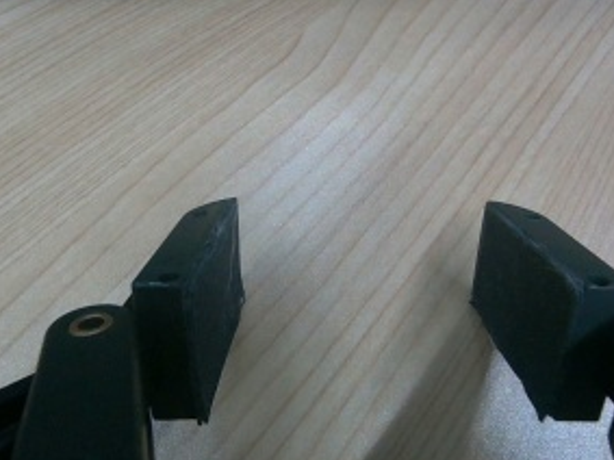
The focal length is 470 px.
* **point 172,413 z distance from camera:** 73 millimeters
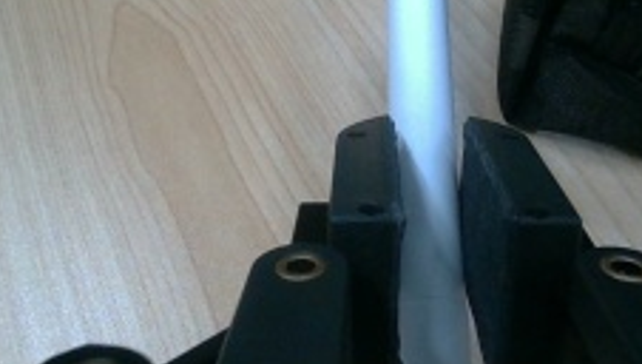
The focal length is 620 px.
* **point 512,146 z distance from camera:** 90 millimeters
